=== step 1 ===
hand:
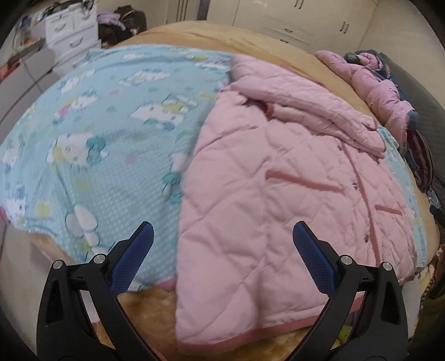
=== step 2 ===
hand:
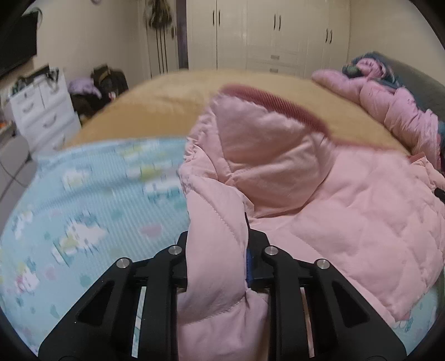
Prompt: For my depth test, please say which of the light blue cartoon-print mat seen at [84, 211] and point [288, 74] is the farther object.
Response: point [288, 74]

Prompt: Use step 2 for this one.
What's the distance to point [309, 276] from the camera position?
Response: approximately 6.2 cm

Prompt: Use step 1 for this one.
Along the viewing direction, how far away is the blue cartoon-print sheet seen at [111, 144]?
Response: approximately 20.2 cm

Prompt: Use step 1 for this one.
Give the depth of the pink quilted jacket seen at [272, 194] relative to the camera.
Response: approximately 18.1 cm

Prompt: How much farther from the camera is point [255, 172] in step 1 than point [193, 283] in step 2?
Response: 12.8 cm

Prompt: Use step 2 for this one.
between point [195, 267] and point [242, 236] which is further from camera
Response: point [242, 236]

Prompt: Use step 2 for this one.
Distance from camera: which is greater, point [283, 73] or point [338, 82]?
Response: point [283, 73]

